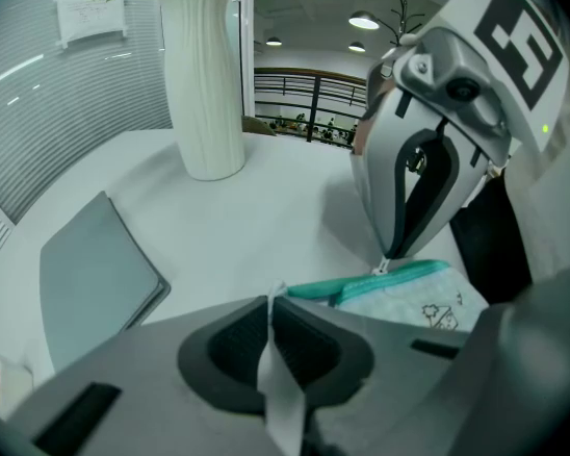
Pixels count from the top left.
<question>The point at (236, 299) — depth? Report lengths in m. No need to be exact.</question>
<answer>0.11</answer>
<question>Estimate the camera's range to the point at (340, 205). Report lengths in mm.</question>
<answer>178</answer>
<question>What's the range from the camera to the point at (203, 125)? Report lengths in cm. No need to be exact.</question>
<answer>14</answer>
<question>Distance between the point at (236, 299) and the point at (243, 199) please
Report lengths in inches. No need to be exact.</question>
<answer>4</answer>
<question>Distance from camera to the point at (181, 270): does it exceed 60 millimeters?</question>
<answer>yes</answer>
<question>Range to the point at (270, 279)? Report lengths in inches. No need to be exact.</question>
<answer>5</answer>
